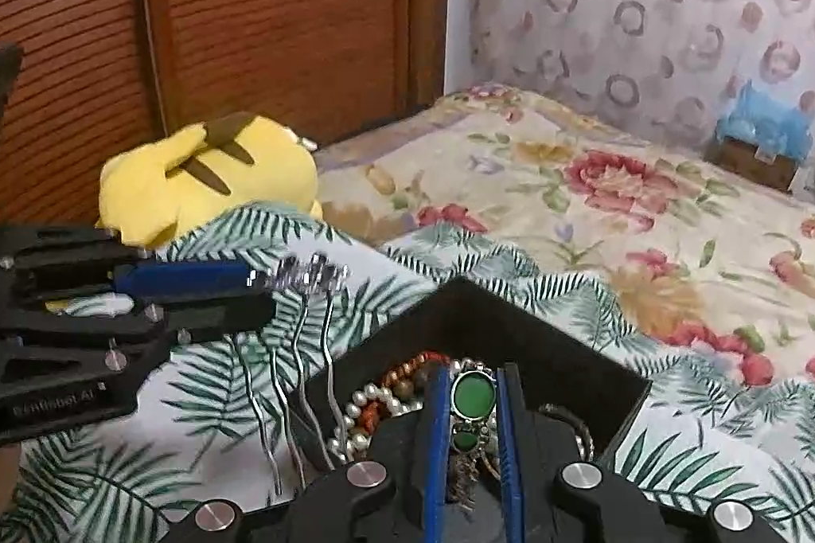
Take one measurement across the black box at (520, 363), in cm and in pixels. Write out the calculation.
Real span ≈ 14.5 cm
Edge pixels: (366, 337), (649, 386)
Apparent span = √((649 − 366)² + (386 − 337)²) = 287 px
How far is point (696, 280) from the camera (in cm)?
83.1
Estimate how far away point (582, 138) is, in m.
1.283
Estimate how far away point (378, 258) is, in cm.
38.1
